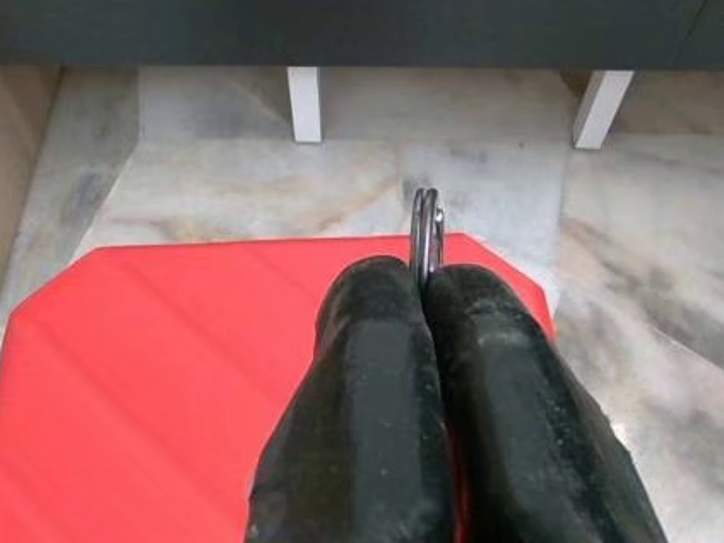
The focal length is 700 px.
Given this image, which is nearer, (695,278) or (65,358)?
(65,358)

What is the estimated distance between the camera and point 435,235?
97 millimetres

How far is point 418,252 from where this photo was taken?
0.095 m

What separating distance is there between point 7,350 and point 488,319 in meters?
0.317

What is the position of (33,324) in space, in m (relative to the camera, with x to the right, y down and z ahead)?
(-0.157, 0.026, 0.336)

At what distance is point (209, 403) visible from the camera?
0.313 m

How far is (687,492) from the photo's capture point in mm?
737

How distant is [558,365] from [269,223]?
0.865m

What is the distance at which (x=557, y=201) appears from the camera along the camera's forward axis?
0.944 metres

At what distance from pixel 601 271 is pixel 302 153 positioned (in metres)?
0.440

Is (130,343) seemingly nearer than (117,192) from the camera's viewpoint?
Yes

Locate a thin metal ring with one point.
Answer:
(427, 223)

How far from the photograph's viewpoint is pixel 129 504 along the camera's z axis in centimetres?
28.8

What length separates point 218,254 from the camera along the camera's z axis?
35.8 cm

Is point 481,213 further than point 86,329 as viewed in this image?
Yes

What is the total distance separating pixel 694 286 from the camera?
87.6cm

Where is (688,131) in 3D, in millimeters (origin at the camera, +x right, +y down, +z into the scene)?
(490, -210, 1017)

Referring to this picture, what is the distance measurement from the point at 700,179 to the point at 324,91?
1.852 feet
